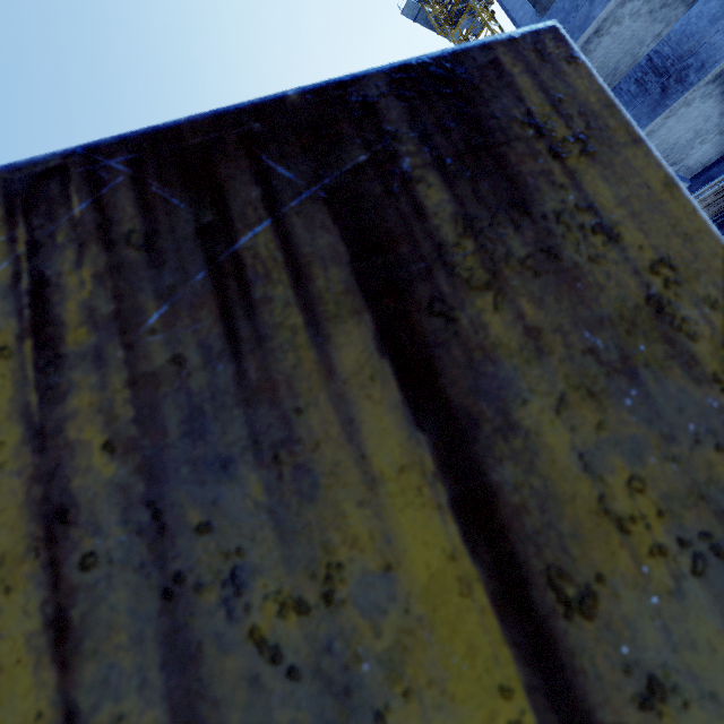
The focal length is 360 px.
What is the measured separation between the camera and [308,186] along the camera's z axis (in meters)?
0.34

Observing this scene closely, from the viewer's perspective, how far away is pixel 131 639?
0.77 ft

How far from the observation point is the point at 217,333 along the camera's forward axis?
0.30 meters

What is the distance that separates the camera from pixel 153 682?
8.9 inches

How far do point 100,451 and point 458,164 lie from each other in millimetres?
393

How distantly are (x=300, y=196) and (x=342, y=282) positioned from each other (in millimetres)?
99

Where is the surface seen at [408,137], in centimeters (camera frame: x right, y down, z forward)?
(5, -22, 36)

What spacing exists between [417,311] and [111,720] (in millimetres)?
339

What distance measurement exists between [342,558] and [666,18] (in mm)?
20679

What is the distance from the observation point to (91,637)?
23 cm

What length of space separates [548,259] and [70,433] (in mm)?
410

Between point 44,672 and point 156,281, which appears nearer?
point 44,672

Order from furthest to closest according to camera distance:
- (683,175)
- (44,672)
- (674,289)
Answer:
1. (683,175)
2. (674,289)
3. (44,672)

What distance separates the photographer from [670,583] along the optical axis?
0.24m

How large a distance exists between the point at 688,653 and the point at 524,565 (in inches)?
4.3

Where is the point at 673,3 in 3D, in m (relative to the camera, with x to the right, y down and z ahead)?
(10.68, -12.27, 12.41)

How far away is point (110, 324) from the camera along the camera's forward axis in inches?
11.8

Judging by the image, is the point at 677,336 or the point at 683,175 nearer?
the point at 677,336

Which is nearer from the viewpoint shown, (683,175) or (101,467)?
(101,467)

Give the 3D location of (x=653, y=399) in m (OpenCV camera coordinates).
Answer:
(0.22, 0.03, 0.28)

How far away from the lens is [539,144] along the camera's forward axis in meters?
0.35

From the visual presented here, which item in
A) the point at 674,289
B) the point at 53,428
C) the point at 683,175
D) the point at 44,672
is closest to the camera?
the point at 44,672

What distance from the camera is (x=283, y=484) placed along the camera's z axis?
26 centimetres
